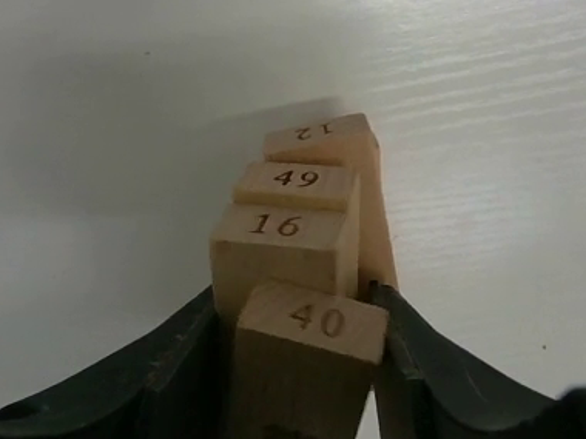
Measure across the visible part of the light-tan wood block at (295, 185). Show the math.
Real size ~ 2.4 cm
Edges: (240, 181), (358, 190)
Apparent size = sqrt((358 - 240)**2 + (190 - 181)**2) = 118 px
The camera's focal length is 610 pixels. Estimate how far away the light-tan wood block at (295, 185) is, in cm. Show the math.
Depth = focal length * real size / apparent size = 610 * 2.4 / 118 = 12.4 cm
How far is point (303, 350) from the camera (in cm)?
10.0
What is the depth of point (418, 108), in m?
0.159
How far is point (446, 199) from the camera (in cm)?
17.1
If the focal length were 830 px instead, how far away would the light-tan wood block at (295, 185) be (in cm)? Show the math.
Depth = focal length * real size / apparent size = 830 * 2.4 / 118 = 16.9 cm
